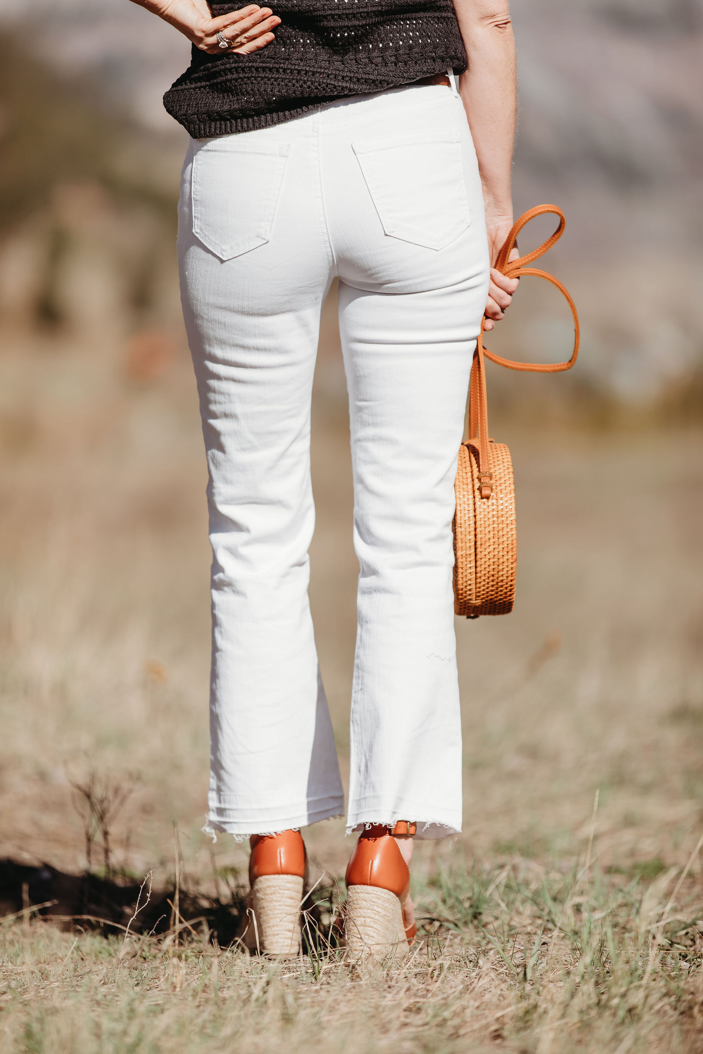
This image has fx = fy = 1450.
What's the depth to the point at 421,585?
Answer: That's 5.8ft.
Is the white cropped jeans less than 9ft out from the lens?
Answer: yes
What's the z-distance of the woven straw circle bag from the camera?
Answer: 6.2ft from the camera.
